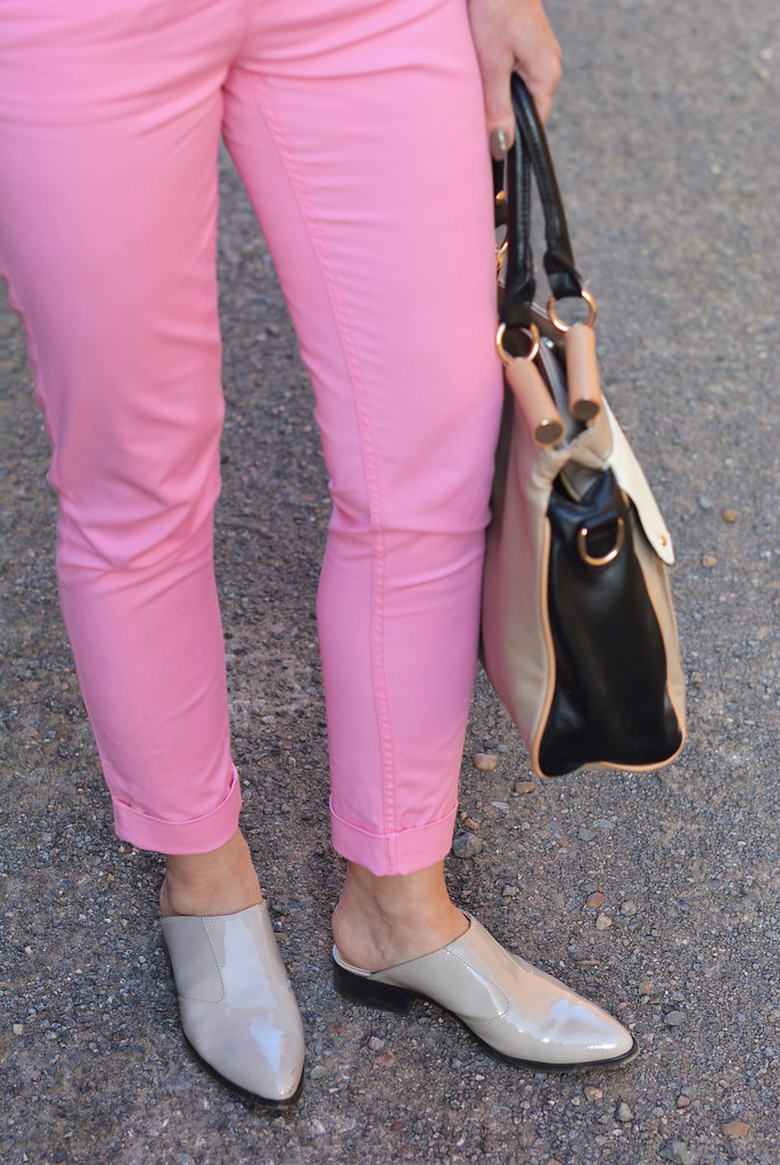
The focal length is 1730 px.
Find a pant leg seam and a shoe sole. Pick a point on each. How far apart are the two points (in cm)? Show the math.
Pant leg seam: at (368, 470), depth ~ 113.4 cm
Shoe sole: at (409, 1001), depth ~ 136.0 cm
Difference across the image ~ 40.3 cm
Depth difference = 136.0 - 113.4 = 22.6 cm
Total distance = sqrt(difference across the image**2 + depth difference**2) = sqrt(40.3**2 + 22.6**2) = 46.2 cm
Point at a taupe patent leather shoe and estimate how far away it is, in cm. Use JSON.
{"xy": [499, 1002], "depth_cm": 130.7}
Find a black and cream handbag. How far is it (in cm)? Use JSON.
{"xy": [569, 521], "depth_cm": 109.9}
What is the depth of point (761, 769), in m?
1.590
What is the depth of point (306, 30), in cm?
106.5
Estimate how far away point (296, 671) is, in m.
1.702
